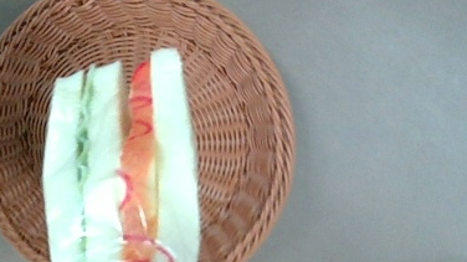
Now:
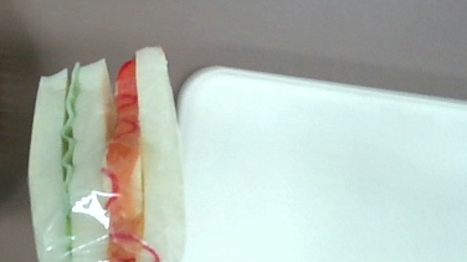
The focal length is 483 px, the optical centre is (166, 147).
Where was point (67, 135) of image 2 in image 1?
moved
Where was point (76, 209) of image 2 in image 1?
moved
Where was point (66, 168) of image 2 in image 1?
moved
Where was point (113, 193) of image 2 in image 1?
moved
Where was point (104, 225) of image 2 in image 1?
moved
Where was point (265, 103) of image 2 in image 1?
out of view
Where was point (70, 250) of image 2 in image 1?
moved
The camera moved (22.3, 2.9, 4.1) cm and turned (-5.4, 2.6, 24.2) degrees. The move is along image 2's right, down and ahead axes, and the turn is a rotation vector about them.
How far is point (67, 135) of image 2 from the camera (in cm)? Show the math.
Same point in image 1: it moved, so can't triangulate
Depth: about 15.0 cm
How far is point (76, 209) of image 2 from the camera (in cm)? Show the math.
Same point in image 1: it moved, so can't triangulate
Depth: about 13.4 cm
